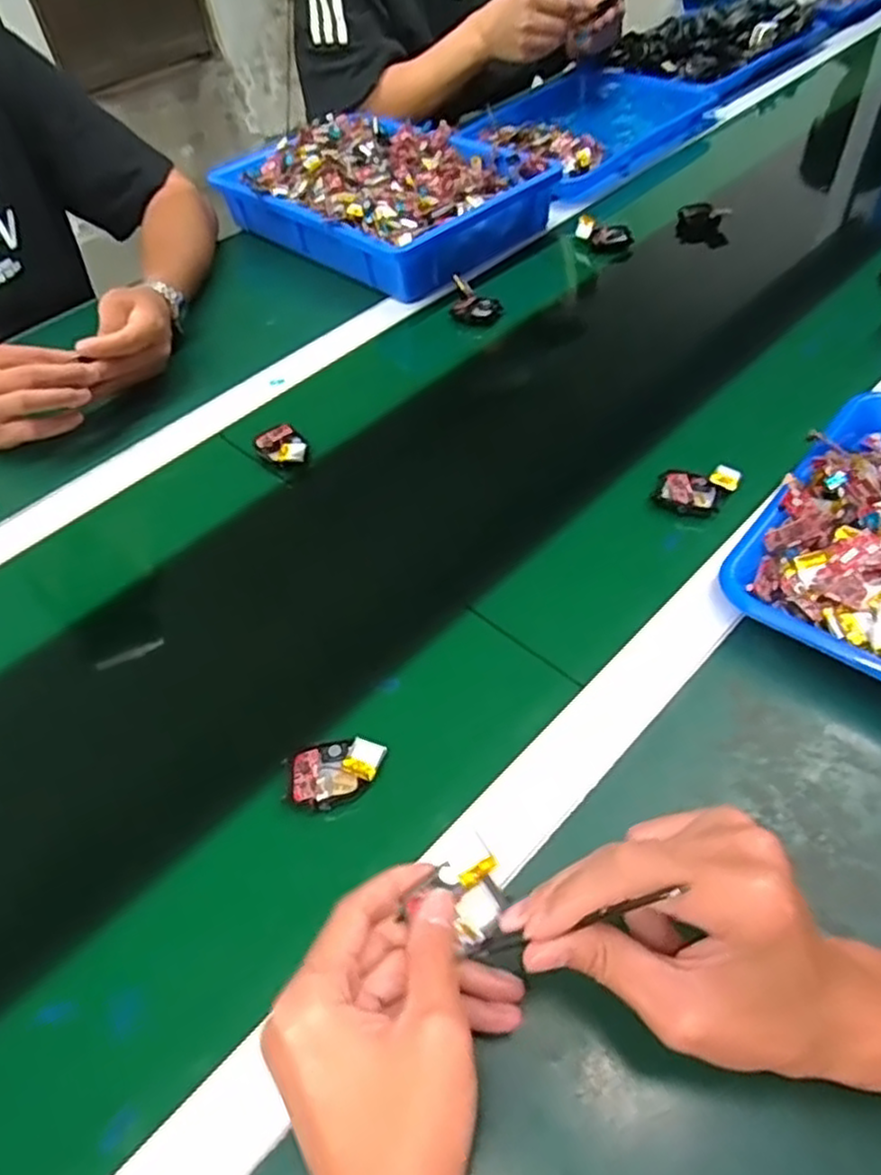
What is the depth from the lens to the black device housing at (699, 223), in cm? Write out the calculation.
Edges: (676, 213), (731, 213)
Real span parallel to the image plane ~ 6.1 cm
Span in the image = 731 - 676 = 55 px
Focal length ~ 710 px
Distance from the camera = focal length * real span / span in the image = 710 * 6.1 / 55 = 78.7 cm
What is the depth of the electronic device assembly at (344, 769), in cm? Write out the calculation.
Edges: (289, 772), (387, 755)
Real span parallel to the image plane ~ 5.7 cm
Span in the image = sqrt((387 - 289)**2 + (772 - 755)**2) = 99 px
Distance from the camera = focal length * real span / span in the image = 710 * 5.7 / 99 = 40.9 cm
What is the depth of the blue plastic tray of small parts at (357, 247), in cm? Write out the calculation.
Edges: (212, 188), (560, 167)
Real span parallel to the image plane ~ 41.4 cm
Span in the image = sqrt((560 - 212)**2 + (188 - 167)**2) = 349 px
Distance from the camera = focal length * real span / span in the image = 710 * 41.4 / 349 = 84.2 cm
